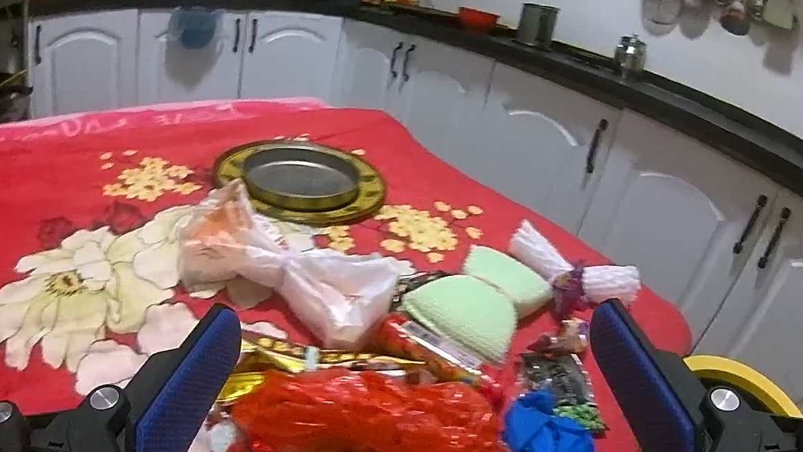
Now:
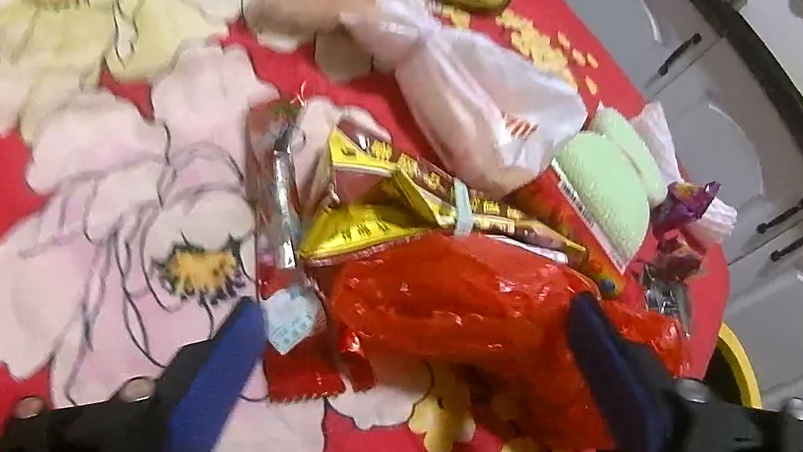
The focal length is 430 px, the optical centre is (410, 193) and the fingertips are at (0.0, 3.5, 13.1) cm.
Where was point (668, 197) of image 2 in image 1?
[552, 291]
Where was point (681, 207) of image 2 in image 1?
[568, 293]
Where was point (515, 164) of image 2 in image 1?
[345, 325]
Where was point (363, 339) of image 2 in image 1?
[259, 442]
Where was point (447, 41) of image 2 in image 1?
[298, 263]
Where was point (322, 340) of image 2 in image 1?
[242, 445]
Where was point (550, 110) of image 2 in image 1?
[372, 282]
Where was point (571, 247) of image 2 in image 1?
[407, 364]
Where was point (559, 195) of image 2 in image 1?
[401, 333]
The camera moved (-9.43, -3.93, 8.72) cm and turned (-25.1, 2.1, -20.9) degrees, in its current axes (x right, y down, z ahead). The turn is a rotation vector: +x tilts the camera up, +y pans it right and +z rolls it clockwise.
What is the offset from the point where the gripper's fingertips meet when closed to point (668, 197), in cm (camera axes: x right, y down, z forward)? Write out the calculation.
Same point in image 1: (552, 291)
Lens distortion: too large to triangulate
Depth ≈ 29.2 cm
Right of the camera ≈ 20.1 cm
Down from the camera ≈ 0.3 cm
Offset = (right, down, depth) − fingertips = (20.1, 0.3, 29.2) − (0.0, 3.5, 13.1) = (20.1, -3.2, 16.1) cm
Between the fingers? no
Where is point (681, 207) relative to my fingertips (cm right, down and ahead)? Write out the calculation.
Same point in image 1: (568, 293)
Lens distortion: too large to triangulate
Depth ≈ 28.1 cm
Right of the camera ≈ 20.7 cm
Down from the camera ≈ 1.1 cm
Offset = (right, down, depth) − fingertips = (20.7, 1.1, 28.1) − (0.0, 3.5, 13.1) = (20.7, -2.4, 15.0) cm
Between the fingers? no
